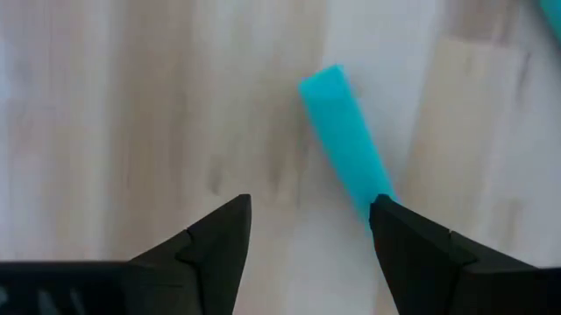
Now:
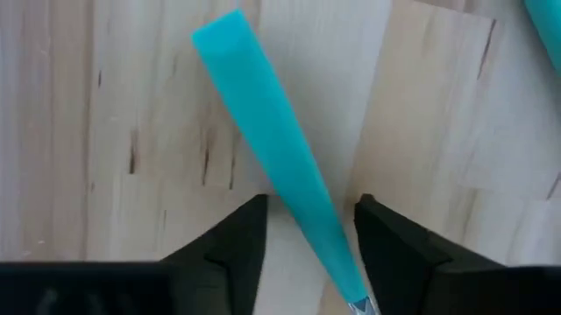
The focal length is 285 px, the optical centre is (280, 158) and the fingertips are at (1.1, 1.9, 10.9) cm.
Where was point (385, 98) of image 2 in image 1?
[431, 120]
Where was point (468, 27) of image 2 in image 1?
[503, 58]
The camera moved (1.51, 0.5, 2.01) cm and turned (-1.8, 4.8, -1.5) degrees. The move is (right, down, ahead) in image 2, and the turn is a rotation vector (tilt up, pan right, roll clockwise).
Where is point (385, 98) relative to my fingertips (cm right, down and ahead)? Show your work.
Match in image 1: (431, 120)
Lens distortion: small
With the camera's turn undone = (431, 120) rotated by (1.8, -4.8, 1.5) degrees = (403, 116)
Disparity in x = 403 − 385 = 18 px
Pixels from centre = 403 − 280 = 123 px
Depth = (focal length × move right − pixels from centre × move ahead) / disparity = (285 × 1.51 − 123 × 2.01) / 18 = (430.35 − 247.23) / 18 = 183.12 / 18 = 10.2 cm
Right of the camera = (x − centre x) × depth / focal length = (385 − 280) × 10.2 / 285 = 3.8 cm
Down from the camera = (y − centre y) × depth / focal length = (98 − 158) × 10.2 / 285 = -2.1 cm
From the fingertips = (right, down, depth) − fingertips = (3.8, -2.1, 10.2) − (1.1, 1.9, 10.9) = (2.7, -4.0, -0.7) cm
If I closed now, would that point be between the fingertips? no
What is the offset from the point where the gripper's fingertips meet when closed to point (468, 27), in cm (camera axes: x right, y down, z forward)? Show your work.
Match in image 1: (503, 58)
Lens distortion: small
With the camera's turn undone = (503, 58) rotated by (1.8, -4.8, 1.5) degrees = (471, 59)
Disparity in y = 59 − 27 = 32 px
Pixels from centre = 59 − 158 = -99 px
Depth = (focal length × move down − pixels from centre × move ahead) / disparity = (285 × 0.5 − (-99) × 2.01) / 32 = (142.5 − (-198.99)) / 32 = 341.49 / 32 = 10.7 cm
Right of the camera ≈ 7.2 cm
Down from the camera ≈ -5.0 cm
From the fingertips = (right, down, depth) − fingertips = (7.2, -5.0, 10.7) − (1.1, 1.9, 10.9) = (6.1, -6.9, -0.2) cm
If I closed now, would that point be between the fingertips? no
